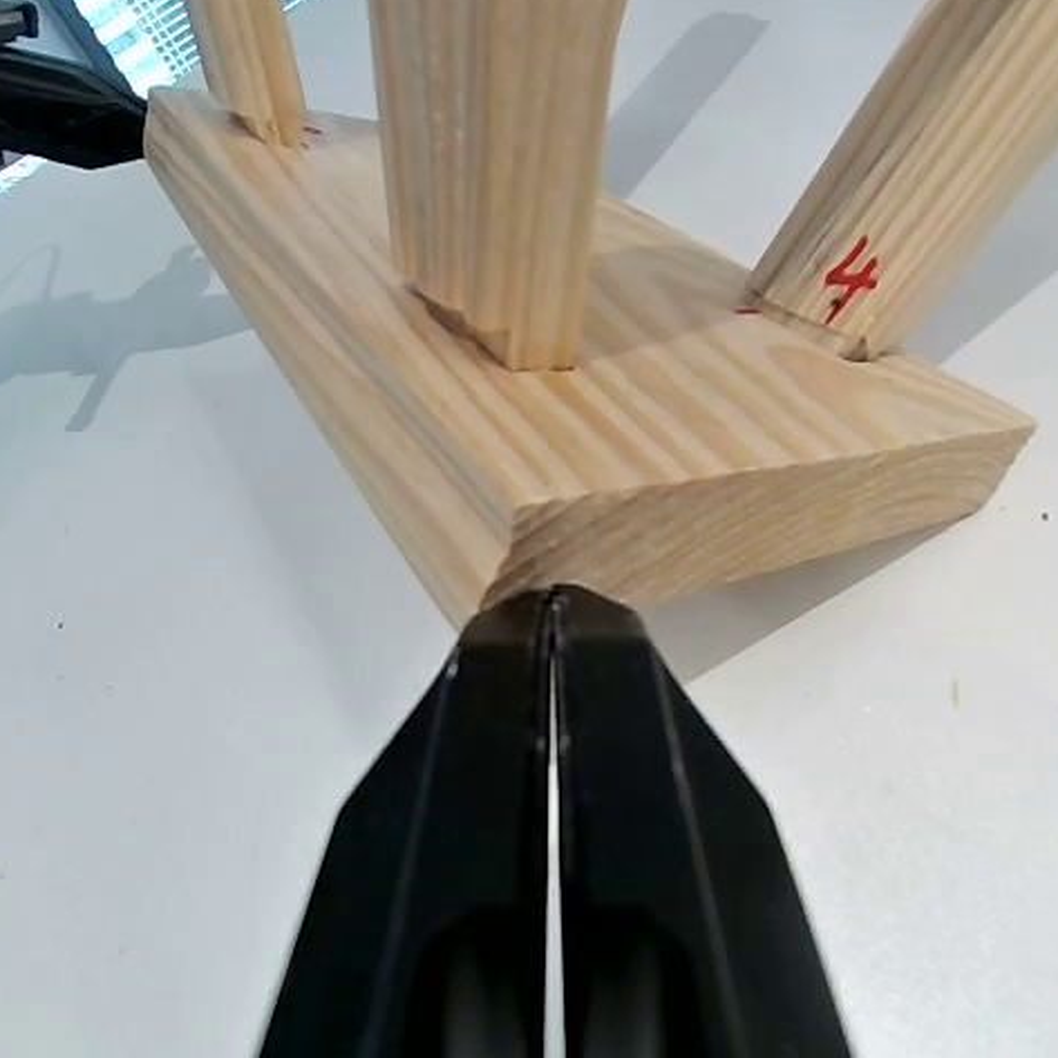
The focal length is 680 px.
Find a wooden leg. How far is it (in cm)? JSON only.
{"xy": [1003, 63], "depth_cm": 12.6}
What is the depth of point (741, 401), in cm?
12.2
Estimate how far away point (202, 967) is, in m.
0.155
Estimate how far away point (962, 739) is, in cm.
13.7
